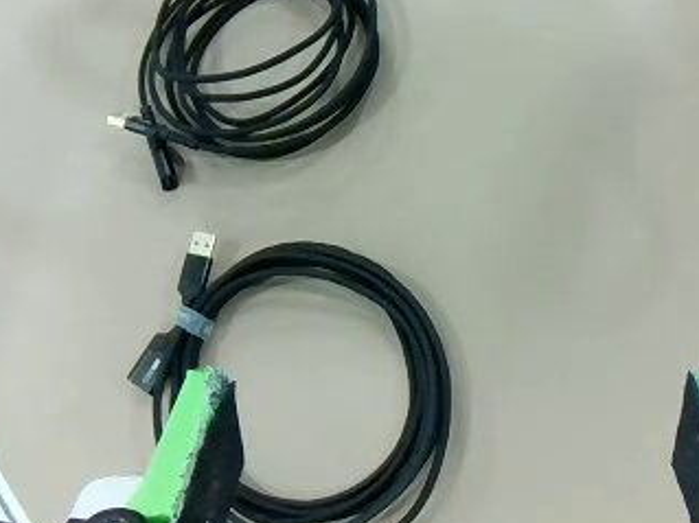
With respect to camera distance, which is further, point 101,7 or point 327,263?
point 101,7

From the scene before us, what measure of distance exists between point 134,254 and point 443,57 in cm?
20.8

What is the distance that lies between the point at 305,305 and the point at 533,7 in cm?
20.9

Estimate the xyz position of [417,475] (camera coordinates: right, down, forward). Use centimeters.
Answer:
(3.1, 10.4, 37.2)

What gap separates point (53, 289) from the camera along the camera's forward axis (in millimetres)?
455

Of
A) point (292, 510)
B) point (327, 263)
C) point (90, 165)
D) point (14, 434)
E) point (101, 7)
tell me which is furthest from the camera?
point (101, 7)

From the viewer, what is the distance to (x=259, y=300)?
41.9cm

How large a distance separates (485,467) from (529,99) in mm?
193

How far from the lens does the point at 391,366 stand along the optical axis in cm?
39.2

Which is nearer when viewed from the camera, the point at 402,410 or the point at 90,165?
the point at 402,410

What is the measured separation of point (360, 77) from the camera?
1.377ft

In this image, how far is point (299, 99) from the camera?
43.3 centimetres

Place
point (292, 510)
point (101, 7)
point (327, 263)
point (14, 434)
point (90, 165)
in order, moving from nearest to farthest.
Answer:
point (292, 510) < point (327, 263) < point (14, 434) < point (90, 165) < point (101, 7)

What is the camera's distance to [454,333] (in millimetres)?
387

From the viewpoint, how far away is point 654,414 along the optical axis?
0.35 meters

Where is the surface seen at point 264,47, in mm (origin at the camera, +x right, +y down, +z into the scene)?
(-53, -127, 462)

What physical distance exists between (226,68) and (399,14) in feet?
0.36

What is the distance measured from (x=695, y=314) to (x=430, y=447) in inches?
5.62

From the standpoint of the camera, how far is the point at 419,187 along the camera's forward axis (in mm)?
412

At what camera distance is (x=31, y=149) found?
489 mm

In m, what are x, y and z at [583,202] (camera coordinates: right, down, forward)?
(0.118, -0.029, 0.387)

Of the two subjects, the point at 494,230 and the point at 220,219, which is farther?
the point at 220,219

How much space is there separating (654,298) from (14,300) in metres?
0.37
